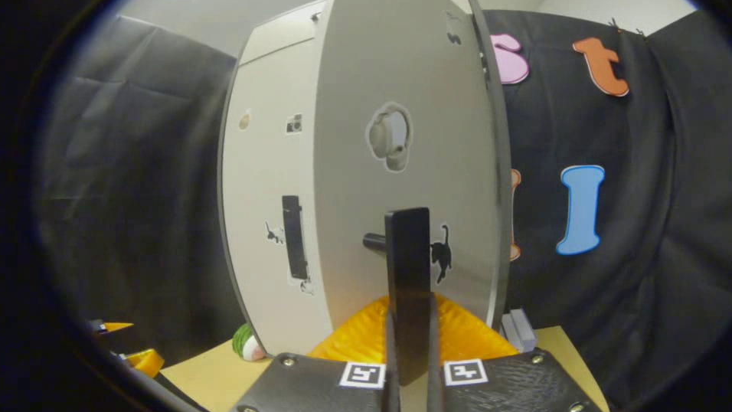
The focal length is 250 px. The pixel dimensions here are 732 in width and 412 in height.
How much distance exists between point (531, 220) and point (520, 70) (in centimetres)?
50.0

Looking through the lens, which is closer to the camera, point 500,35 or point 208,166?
point 500,35

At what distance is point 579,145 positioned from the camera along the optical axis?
1.487 feet

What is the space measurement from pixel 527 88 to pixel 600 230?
0.518 meters

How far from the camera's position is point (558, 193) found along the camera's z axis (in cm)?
50.8

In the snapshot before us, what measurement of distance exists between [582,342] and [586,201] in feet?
2.091

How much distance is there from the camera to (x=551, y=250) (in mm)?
543

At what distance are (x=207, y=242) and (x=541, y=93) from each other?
1.274m

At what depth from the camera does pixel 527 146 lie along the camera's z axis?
1.731ft

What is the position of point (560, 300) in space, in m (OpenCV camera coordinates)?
(0.591, 0.361, 0.544)

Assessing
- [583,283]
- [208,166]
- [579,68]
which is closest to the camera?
[579,68]

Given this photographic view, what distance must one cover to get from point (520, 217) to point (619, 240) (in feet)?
1.171

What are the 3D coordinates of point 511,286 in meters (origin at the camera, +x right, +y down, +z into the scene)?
(0.431, 0.291, 0.617)

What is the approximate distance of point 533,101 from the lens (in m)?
0.497

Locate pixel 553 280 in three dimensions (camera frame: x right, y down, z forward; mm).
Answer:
(549, 271, 549)

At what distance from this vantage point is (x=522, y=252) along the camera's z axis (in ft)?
1.925

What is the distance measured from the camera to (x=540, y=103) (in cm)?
48.7

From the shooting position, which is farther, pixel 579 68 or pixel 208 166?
pixel 208 166

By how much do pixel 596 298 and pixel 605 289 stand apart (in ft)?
0.151

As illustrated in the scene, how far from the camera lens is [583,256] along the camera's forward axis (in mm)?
493

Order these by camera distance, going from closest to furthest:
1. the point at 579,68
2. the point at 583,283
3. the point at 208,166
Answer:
the point at 579,68
the point at 583,283
the point at 208,166

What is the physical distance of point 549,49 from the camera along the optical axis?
434mm

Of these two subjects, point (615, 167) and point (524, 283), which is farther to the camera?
point (524, 283)
